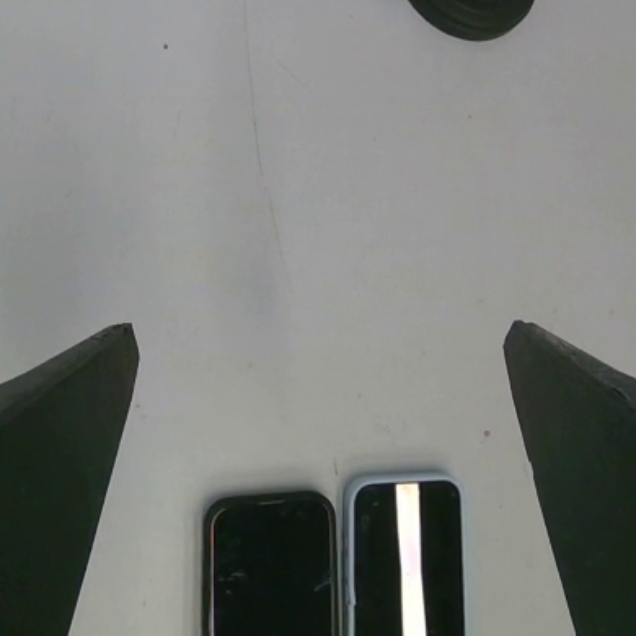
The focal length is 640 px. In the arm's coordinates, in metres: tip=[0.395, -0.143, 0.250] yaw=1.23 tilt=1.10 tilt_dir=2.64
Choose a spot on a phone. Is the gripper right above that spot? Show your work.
Phone: pixel (273, 569)
Spot straight below the gripper: (210, 356)
Gap right in the picture ≈ 0.036 m
Gap up in the picture ≈ -0.118 m
Picture right, in the arm's axes = (cos(yaw), sin(yaw)) = (cos(1.23), sin(1.23)) = (0.334, 0.942)
Picture up, in the arm's axes = (-sin(yaw), cos(yaw)) = (-0.942, 0.334)
Move = gap right × picture right + gap up × picture up = 0.036 × (0.334, 0.942) + (-0.118) × (-0.942, 0.334) = (0.123, -0.006) m
Target = tip + move = (0.395, -0.143) + (0.123, -0.006) = (0.518, -0.149) m
Distance to move = √(0.123² + (-0.006)²) = 0.123 m
Lined up (within 0.02 m)? 0.123 ≥ 0.02, so no
